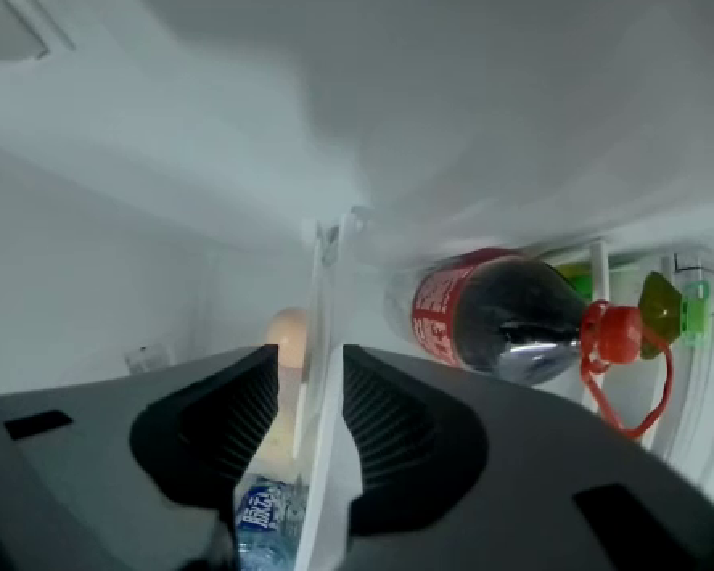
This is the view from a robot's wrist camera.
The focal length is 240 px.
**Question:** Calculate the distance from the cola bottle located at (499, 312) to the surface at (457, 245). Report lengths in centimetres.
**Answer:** 6.1 centimetres

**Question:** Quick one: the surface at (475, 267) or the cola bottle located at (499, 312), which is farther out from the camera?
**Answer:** the surface at (475, 267)

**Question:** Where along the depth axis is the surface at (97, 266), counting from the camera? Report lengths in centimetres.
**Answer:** 13.5 centimetres

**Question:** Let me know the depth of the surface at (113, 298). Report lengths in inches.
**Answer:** 6.3 inches

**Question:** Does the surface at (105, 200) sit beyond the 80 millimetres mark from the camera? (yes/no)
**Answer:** yes

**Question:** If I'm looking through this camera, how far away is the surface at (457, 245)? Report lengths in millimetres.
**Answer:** 195 millimetres

